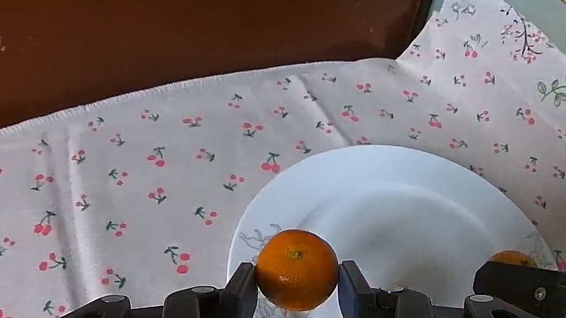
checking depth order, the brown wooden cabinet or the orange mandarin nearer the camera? The orange mandarin
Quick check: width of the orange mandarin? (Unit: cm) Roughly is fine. 3 cm
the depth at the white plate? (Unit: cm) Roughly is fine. 27 cm
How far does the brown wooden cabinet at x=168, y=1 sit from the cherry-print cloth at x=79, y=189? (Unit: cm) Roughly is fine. 14 cm
